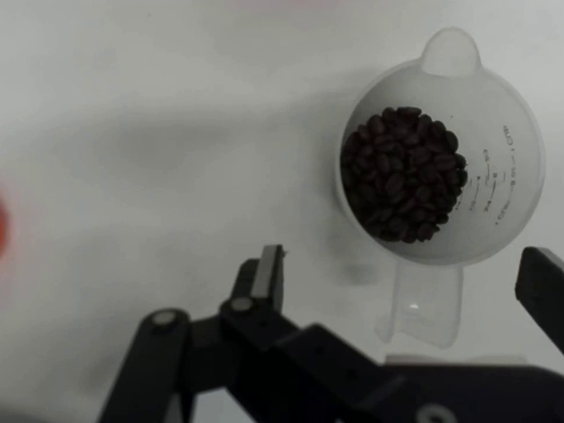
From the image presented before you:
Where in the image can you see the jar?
[500,147]

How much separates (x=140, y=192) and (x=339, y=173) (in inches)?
4.86

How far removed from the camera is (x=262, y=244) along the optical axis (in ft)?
0.857

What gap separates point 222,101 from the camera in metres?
0.265

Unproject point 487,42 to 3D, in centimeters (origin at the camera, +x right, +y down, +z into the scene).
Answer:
(12.8, -10.5, 25.8)

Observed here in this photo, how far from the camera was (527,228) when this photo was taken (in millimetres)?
254

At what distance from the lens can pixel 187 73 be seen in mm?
266

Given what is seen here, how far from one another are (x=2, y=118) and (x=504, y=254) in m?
0.313

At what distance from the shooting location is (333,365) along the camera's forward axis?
0.286 feet

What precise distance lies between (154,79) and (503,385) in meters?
0.247

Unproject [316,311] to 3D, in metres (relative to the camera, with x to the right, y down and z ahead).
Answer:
(0.021, 0.060, 0.258)

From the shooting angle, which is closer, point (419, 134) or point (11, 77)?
point (419, 134)

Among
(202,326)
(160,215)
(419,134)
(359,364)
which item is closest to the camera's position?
(359,364)

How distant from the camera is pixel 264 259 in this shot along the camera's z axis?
0.468ft

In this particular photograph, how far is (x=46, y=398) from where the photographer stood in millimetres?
266

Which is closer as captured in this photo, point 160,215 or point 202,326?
point 202,326

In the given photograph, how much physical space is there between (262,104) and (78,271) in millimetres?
148

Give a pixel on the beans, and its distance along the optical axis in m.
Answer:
[405,176], 0.218 m

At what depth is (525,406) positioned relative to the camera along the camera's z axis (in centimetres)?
8.2
